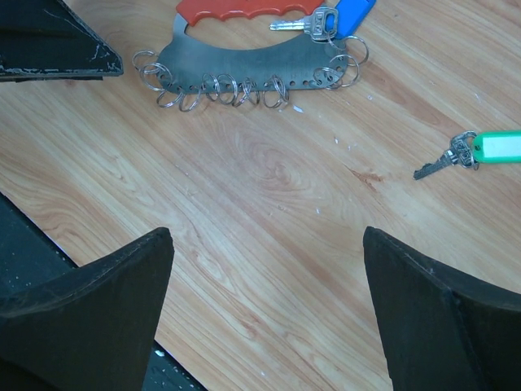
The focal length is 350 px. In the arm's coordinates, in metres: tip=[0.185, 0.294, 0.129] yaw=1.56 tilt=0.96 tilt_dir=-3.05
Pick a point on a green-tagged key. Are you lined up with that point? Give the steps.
Green-tagged key: at (517, 146)
Going straight down, the gripper lands at: (283, 228)
Gap right in the image: about 0.162 m
Gap up in the image: about 0.056 m
Image right, in the arm's axes = (cos(yaw), sin(yaw)) = (cos(1.56), sin(1.56)) = (0.011, 1.000)
Image up, in the arm's axes = (-sin(yaw), cos(yaw)) = (-1.000, 0.011)
Move = gap right * image right + gap up * image up = 0.162 * (0.011, 1.000) + 0.056 * (-1.000, 0.011) = (-0.054, 0.163) m
Goal = tip + move = (0.185, 0.294) + (-0.054, 0.163) = (0.131, 0.457) m
Length of the move = sqrt((-0.054)^2 + 0.163^2) = 0.172 m
Lined up (within 0.02 m)? 0.172 >= 0.02, so no
